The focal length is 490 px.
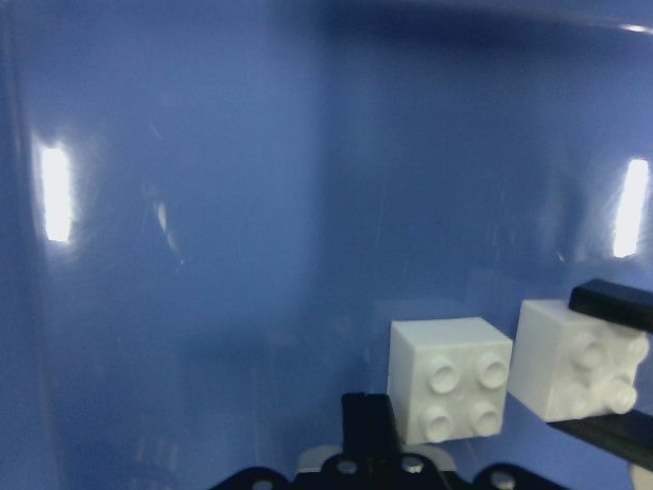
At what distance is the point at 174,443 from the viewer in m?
0.152

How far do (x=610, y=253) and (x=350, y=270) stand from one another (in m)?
0.094

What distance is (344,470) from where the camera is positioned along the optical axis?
111mm

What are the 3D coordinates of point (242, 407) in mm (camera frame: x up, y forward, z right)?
(-51, 154, -26)

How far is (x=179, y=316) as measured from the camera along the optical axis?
14.3 centimetres

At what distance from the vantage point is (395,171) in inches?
5.76

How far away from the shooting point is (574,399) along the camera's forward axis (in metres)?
0.148

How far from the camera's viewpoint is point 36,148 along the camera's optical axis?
0.124 m

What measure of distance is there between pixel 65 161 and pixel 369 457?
0.107m

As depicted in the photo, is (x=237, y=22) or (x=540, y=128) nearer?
(x=237, y=22)

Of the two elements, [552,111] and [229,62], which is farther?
[552,111]

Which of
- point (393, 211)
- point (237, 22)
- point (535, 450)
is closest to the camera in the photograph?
point (237, 22)

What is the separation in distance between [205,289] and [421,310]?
6.9cm

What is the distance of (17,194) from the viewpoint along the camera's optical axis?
4.89 inches

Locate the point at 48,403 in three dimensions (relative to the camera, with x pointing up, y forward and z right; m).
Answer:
(-0.045, 0.140, -0.080)

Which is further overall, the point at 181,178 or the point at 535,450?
the point at 535,450

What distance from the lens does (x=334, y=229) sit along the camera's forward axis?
14.6 cm

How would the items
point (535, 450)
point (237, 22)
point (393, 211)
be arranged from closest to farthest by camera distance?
1. point (237, 22)
2. point (393, 211)
3. point (535, 450)

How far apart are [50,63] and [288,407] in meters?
0.118

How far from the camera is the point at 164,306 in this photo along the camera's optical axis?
14.1 centimetres

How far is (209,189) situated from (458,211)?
0.077 meters

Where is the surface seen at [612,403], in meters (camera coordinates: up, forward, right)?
(-0.048, 0.148, 0.087)

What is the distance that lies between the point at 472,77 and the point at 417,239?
5.1cm
